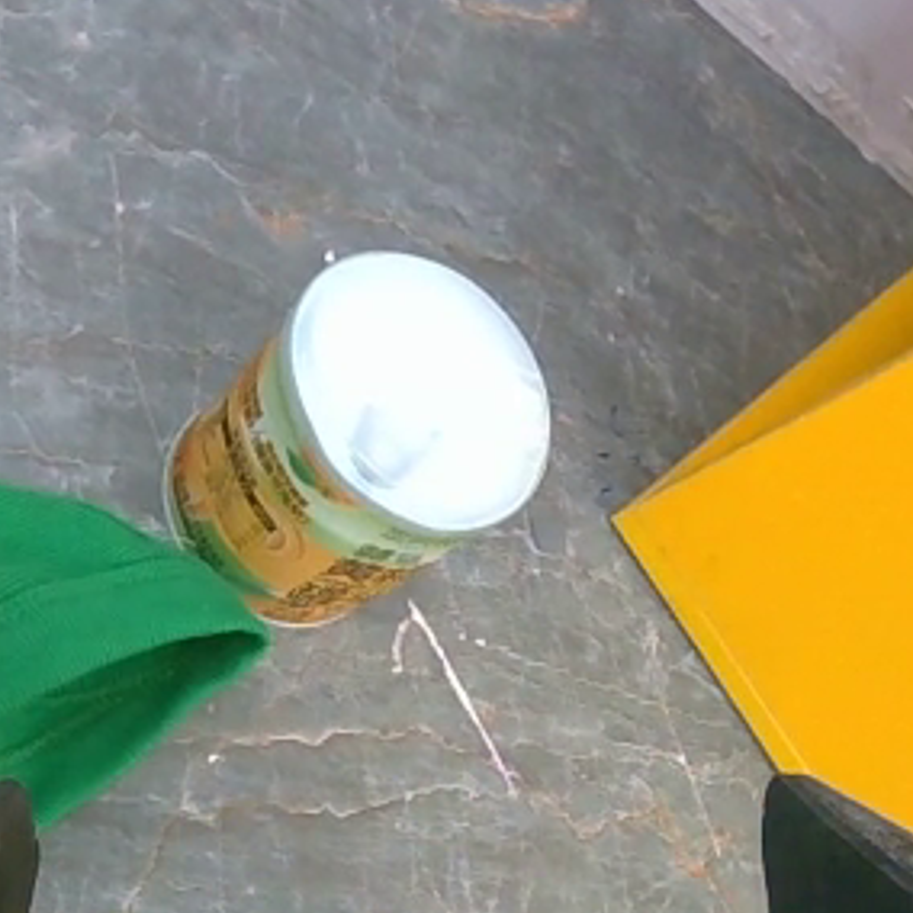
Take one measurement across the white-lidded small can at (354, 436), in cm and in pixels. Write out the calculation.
Actual size ≈ 6.7 cm
Edge pixels: (260, 350), (464, 537)
Apparent size = √((464 - 260)² + (537 - 350)²) = 277 px
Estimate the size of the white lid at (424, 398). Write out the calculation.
Actual size ≈ 7.3 cm
Edge pixels: (365, 255), (479, 528)
Apparent size = √((479 - 365)² + (528 - 255)²) = 296 px
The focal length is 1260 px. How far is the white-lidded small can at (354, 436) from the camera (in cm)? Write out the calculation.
Depth = focal length × actual size / apparent size = 1260 × 6.7 / 277 = 30.5 cm
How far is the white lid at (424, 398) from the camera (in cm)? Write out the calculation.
Depth = focal length × actual size / apparent size = 1260 × 7.3 / 296 = 31.1 cm
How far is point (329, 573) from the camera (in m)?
0.332
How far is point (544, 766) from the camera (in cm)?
40.6
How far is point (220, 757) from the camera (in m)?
0.345
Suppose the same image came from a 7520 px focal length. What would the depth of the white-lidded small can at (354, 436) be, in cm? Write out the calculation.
Depth = focal length × actual size / apparent size = 7520 × 6.7 / 277 = 181.9 cm
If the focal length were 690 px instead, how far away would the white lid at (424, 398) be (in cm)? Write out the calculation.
Depth = focal length × actual size / apparent size = 690 × 7.3 / 296 = 17.0 cm
